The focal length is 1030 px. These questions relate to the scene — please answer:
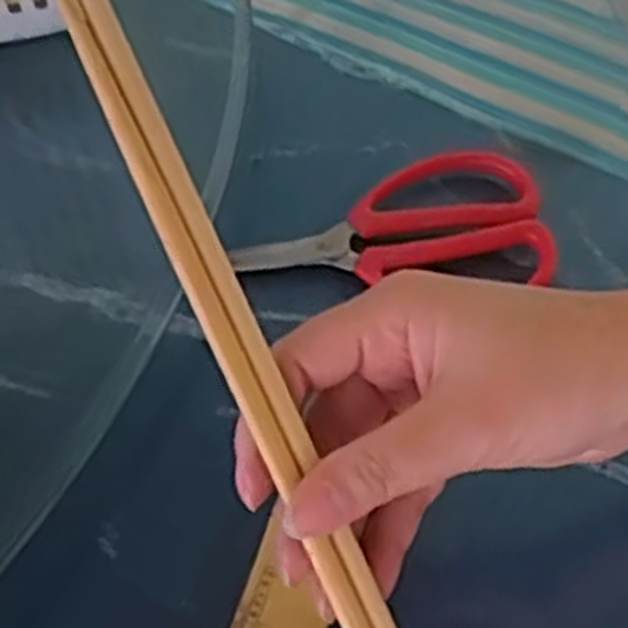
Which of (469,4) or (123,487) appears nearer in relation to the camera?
(123,487)

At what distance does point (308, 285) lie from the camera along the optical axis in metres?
0.466

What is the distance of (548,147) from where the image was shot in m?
0.508

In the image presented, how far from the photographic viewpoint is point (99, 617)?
0.390 m

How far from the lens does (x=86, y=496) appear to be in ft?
1.354

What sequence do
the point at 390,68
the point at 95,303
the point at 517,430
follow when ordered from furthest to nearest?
1. the point at 390,68
2. the point at 95,303
3. the point at 517,430

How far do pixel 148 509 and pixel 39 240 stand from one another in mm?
237

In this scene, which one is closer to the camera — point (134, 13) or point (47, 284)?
point (47, 284)

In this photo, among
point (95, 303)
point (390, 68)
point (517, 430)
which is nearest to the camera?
point (517, 430)

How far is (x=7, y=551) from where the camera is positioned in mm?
406

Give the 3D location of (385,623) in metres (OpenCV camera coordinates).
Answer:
(0.020, 0.088, 0.289)

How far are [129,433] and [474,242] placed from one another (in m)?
0.173

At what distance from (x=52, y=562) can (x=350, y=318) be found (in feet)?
0.592

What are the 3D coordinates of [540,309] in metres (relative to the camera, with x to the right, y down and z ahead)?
(0.065, -0.001, 0.290)

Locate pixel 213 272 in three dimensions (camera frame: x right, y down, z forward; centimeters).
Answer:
(-2.7, -1.1, 28.2)

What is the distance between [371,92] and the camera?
53.9 centimetres

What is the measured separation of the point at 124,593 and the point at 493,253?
0.214 metres

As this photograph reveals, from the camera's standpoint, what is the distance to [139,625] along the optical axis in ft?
1.267

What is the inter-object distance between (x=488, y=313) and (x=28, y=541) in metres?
0.216

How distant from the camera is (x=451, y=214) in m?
0.469

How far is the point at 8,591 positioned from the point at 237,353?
175 mm

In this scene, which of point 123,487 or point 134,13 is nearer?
point 123,487

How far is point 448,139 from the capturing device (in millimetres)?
511
